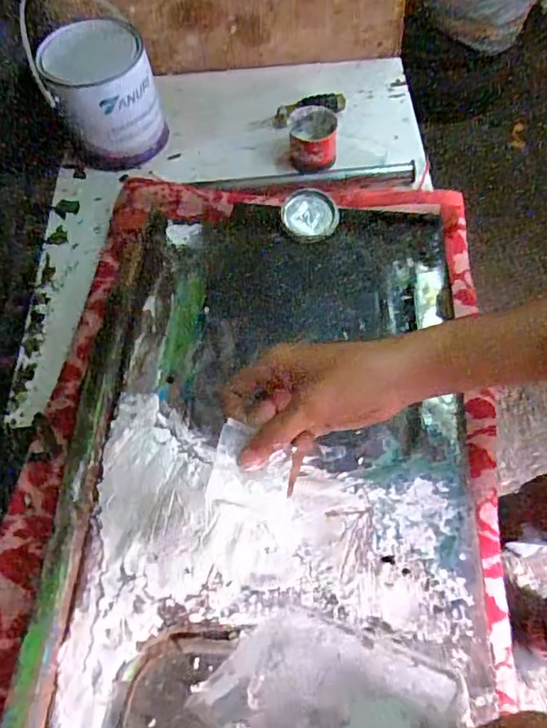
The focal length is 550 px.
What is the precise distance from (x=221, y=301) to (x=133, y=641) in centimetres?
34.3

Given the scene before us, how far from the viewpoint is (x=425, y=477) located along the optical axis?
1.742 ft

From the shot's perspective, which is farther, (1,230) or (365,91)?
(365,91)

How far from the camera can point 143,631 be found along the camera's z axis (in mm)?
477

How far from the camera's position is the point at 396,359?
37.5 cm

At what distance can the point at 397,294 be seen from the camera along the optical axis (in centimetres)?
62.8

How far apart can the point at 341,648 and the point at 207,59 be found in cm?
88.9

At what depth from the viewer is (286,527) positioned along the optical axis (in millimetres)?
514

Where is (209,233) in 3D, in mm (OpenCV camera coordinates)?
(-76, -157, 654)

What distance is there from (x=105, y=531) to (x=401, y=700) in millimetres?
285

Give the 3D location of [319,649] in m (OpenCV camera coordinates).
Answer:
(0.034, 0.208, 0.414)

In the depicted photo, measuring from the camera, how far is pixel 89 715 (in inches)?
17.85

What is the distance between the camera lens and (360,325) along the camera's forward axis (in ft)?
2.026

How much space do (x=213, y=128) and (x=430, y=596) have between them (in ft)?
2.362

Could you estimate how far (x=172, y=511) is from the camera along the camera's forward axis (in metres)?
0.515

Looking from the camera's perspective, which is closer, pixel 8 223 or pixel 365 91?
pixel 8 223

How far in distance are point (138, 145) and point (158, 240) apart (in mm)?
242

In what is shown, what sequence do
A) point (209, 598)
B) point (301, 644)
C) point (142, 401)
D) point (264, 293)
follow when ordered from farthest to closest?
point (264, 293)
point (142, 401)
point (209, 598)
point (301, 644)

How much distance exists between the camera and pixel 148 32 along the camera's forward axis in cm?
86.4

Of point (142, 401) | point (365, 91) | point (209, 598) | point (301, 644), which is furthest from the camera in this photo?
point (365, 91)

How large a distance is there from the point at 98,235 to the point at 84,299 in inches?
3.76

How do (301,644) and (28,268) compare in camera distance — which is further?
(28,268)

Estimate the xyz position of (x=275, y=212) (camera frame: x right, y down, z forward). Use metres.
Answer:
(0.003, -0.186, 0.664)
